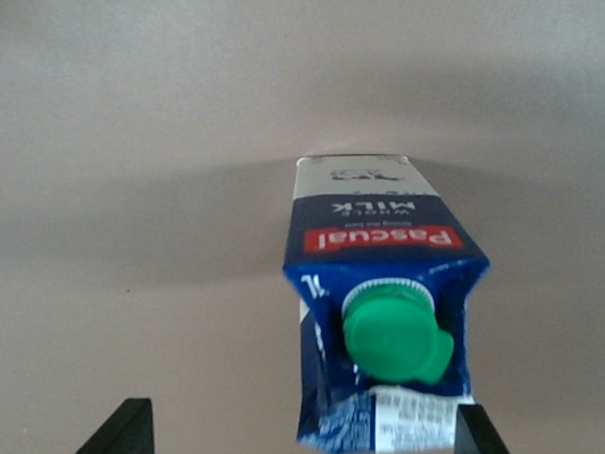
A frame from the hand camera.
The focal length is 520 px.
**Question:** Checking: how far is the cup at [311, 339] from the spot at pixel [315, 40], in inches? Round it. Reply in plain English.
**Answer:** I can't spot any cup.

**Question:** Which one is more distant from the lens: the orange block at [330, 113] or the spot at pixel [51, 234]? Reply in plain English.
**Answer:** This image doesn't seem to have an orange block in it.

